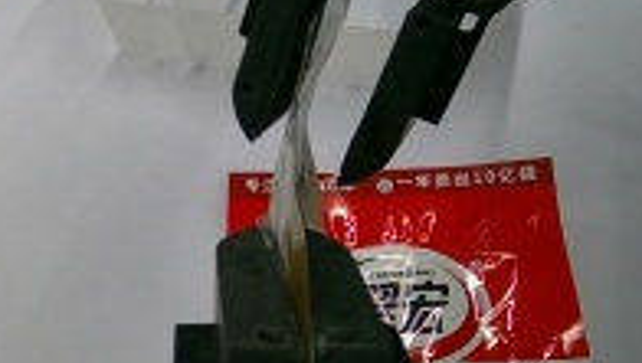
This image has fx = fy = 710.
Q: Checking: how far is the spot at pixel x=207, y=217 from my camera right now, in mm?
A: 370 mm
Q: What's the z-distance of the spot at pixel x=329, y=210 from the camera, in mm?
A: 359 mm
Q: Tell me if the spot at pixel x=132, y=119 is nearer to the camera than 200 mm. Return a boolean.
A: False
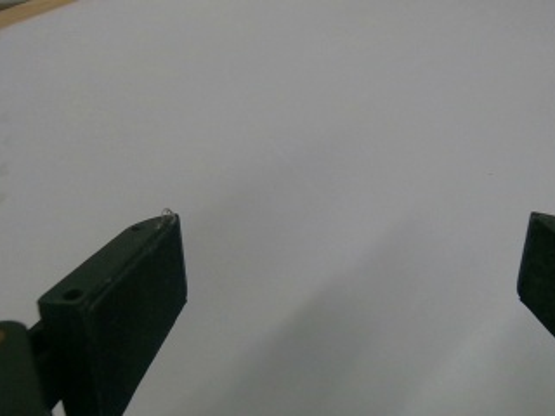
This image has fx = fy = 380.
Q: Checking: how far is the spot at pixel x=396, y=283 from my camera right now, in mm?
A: 150 mm
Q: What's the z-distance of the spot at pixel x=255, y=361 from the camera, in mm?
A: 141 mm
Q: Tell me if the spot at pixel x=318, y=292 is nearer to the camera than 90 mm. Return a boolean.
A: False
